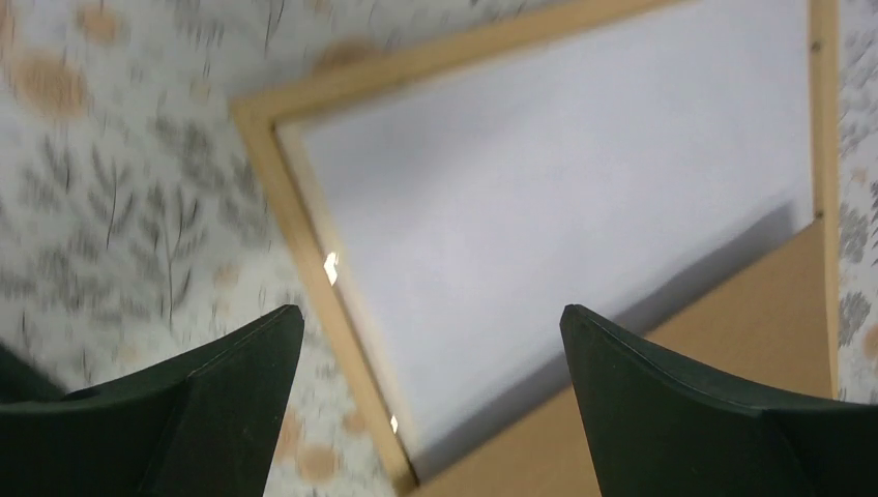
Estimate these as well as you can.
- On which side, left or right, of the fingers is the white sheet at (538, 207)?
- Right
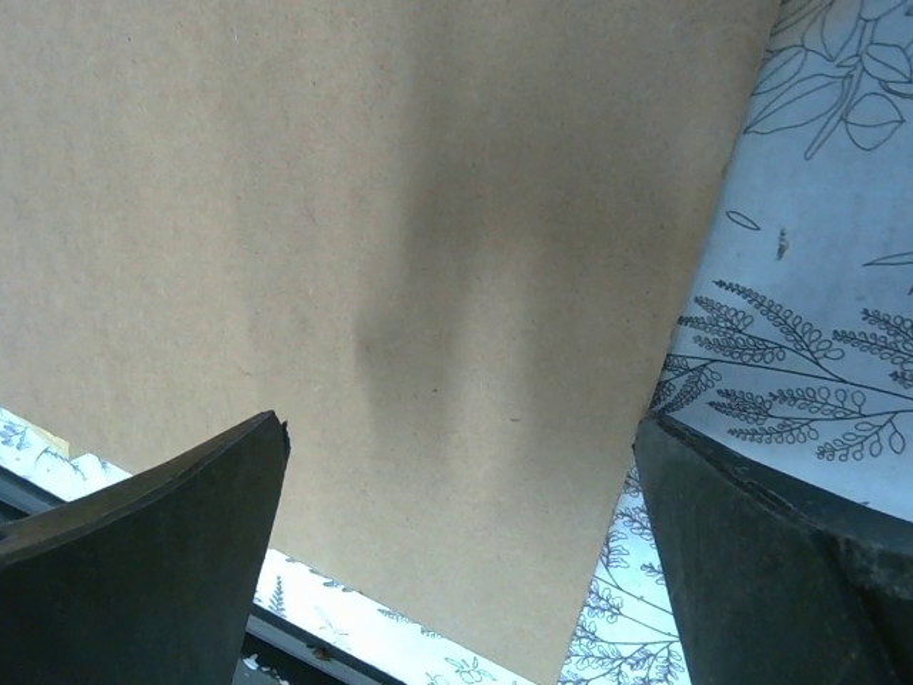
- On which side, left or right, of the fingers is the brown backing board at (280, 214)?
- Left
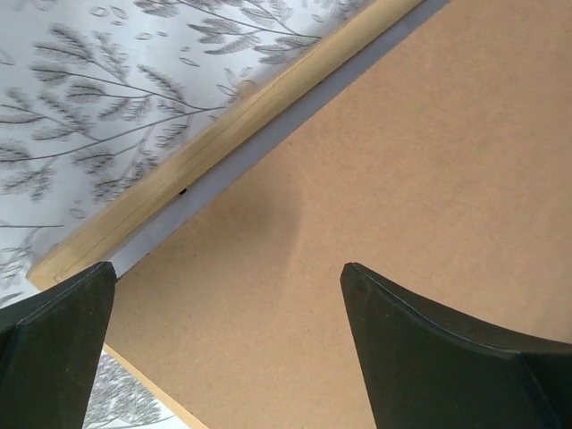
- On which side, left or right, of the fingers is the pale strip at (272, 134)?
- Right
